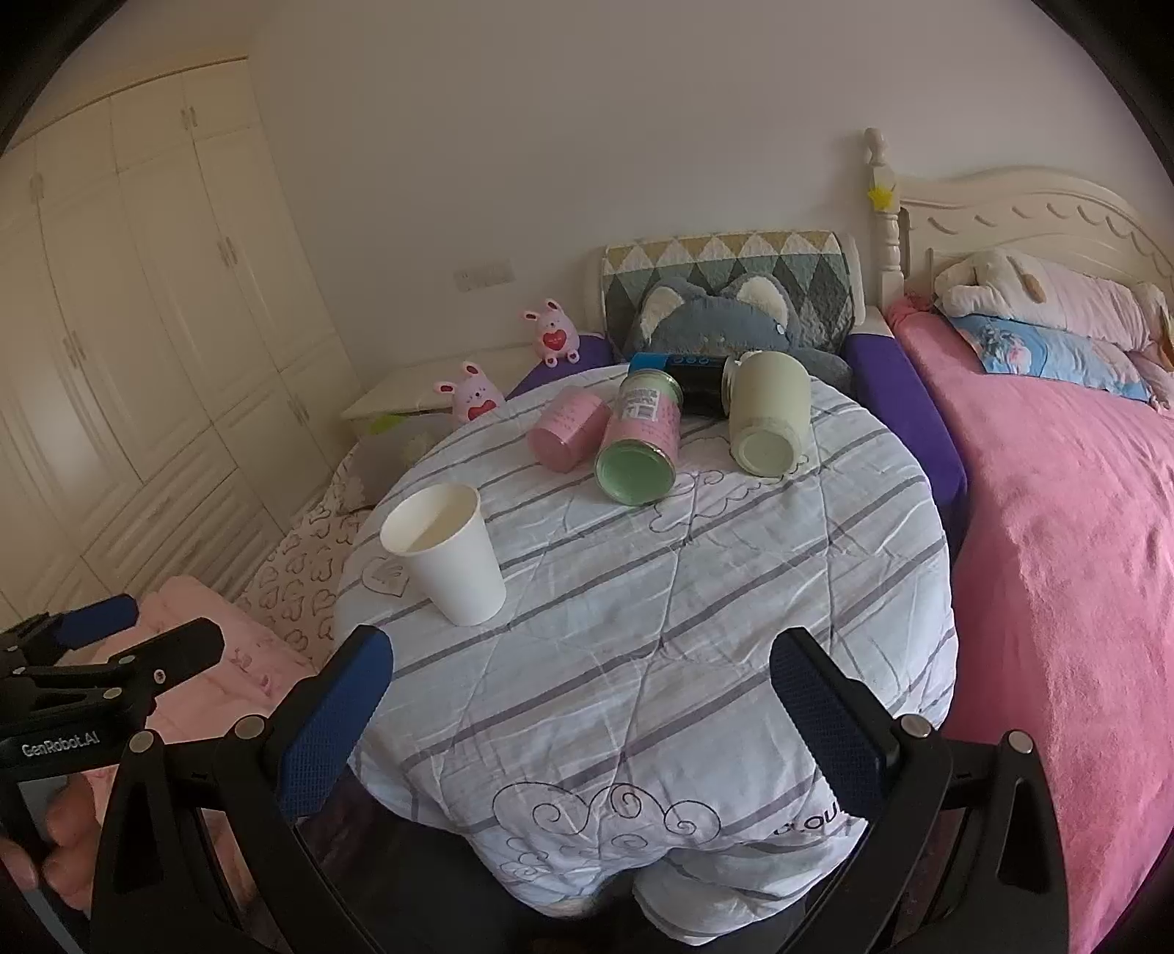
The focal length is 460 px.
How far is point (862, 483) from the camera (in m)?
0.323
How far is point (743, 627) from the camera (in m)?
0.259
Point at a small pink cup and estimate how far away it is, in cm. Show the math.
Position in the image: (569, 432)
Endpoints: (545, 466), (594, 395)
Apparent size = sqrt((594 - 545)^2 + (466 - 395)^2) = 86 px
True size: about 8.5 cm
Distance = focal length * true size / apparent size = 460 * 8.5 / 86 = 45.5 cm
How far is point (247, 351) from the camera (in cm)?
146.6
